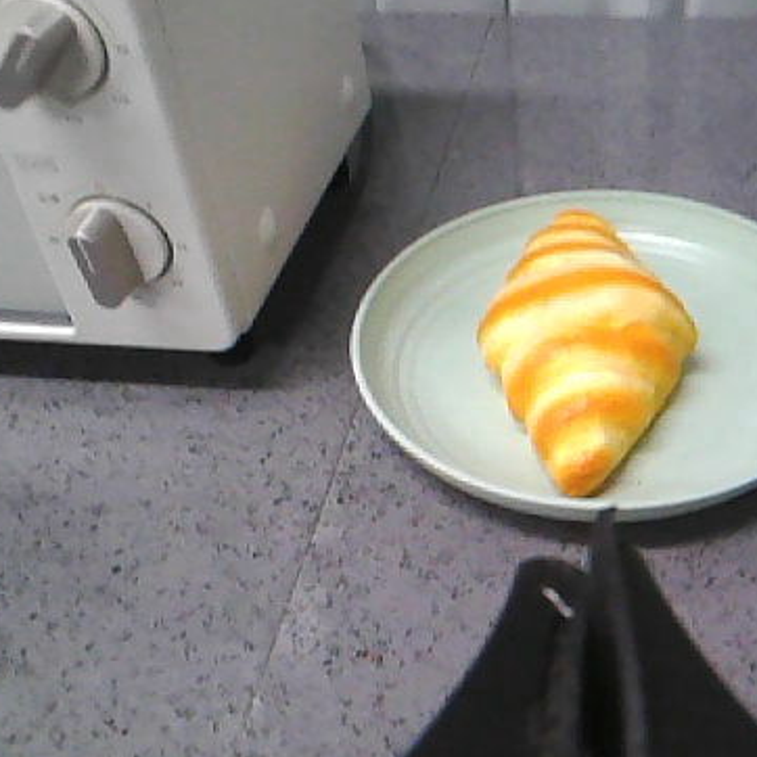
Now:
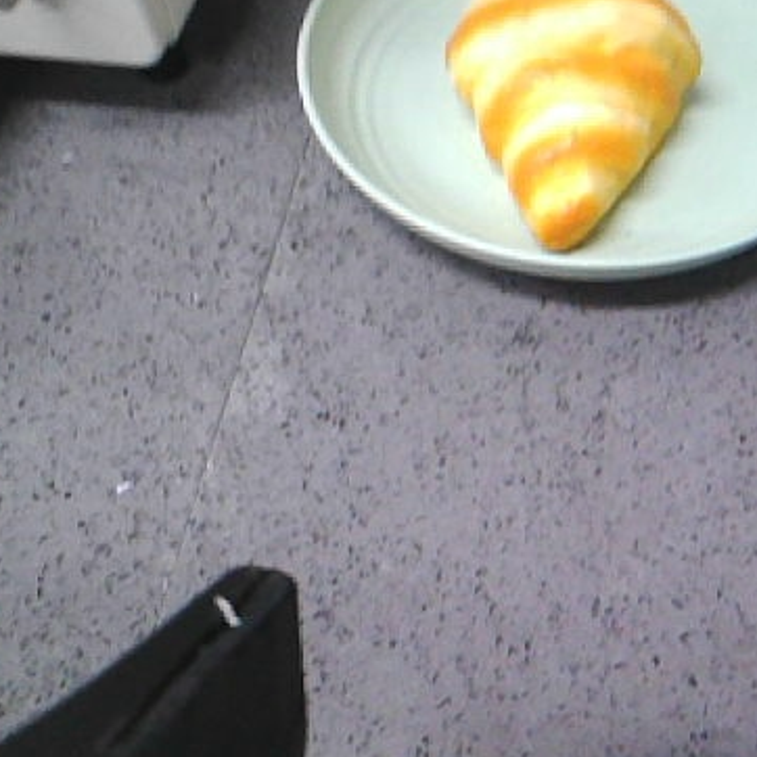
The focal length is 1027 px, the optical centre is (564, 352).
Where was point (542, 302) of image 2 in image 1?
[563, 544]
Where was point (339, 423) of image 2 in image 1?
[377, 659]
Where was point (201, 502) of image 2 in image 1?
[247, 736]
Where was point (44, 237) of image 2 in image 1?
[119, 499]
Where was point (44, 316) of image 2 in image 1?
[115, 569]
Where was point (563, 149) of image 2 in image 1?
[579, 409]
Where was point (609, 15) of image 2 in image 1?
[616, 299]
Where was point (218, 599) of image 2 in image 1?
on the gripper
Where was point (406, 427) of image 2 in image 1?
[438, 662]
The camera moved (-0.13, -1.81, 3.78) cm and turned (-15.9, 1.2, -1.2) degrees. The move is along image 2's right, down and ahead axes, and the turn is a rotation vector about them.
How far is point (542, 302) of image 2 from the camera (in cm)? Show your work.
In image 1: (563, 544)
Lens distortion: small
Without the rotation = (563, 544) rotated by (15.9, -1.2, 1.2) degrees = (541, 256)
Shift in y = 256 - 302 = -46 px
Pixels from centre = 256 - 352 = -96 px
Depth = (focal length × move down - pixels from centre × move ahead) / shift = (1027 × (-1.81) - (-96) × 3.78) / (-46) = (-1858.87 - (-362.88)) / (-46) = -1495.99 / (-46) = 32.5 cm
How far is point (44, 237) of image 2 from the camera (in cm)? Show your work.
In image 1: (119, 499)
Lens distortion: small
Without the rotation = (119, 499) rotated by (15.9, -1.2, 1.2) degrees = (93, 202)
Shift in x = 93 - 44 = 49 px
Pixels from centre = 93 - 564 = -471 px
Depth = (focal length × move right - pixels from centre × move ahead) / shift = (1027 × (-0.13) - (-471) × 3.78) / 49 = (-133.51 - (-1780.38)) / 49 = 1646.87 / 49 = 33.6 cm
